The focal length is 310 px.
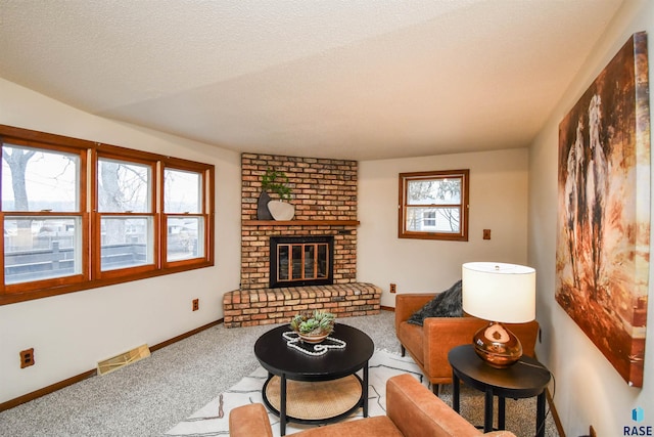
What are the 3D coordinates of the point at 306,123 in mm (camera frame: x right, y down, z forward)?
(-192, -872, 2820)

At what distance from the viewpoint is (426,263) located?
167 inches

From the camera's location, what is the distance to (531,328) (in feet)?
7.21

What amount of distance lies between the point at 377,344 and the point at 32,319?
2926 millimetres

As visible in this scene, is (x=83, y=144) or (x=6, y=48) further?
(x=83, y=144)

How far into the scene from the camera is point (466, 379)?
1.62m

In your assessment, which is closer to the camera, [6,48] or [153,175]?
[6,48]

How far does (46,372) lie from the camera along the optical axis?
7.63 ft

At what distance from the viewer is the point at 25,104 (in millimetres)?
2195

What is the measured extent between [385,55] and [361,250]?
10.8ft

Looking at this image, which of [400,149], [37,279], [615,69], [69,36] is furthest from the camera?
[400,149]

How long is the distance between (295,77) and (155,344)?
292 cm

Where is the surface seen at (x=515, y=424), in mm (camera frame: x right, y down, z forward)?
(1227, 1336, 1999)

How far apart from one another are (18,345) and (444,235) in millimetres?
4305

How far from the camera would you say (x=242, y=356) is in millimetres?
2951

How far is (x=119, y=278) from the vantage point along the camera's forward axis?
281 cm

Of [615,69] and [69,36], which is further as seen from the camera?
[69,36]

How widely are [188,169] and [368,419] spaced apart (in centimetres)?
315

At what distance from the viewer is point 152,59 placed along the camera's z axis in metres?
1.70

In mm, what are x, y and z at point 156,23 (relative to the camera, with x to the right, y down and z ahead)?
(-756, -867, 1365)

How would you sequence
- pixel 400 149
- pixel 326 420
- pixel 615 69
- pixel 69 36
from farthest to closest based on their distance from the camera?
pixel 400 149
pixel 326 420
pixel 69 36
pixel 615 69

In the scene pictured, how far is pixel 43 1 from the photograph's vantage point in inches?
49.1

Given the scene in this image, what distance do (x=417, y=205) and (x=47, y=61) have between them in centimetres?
392
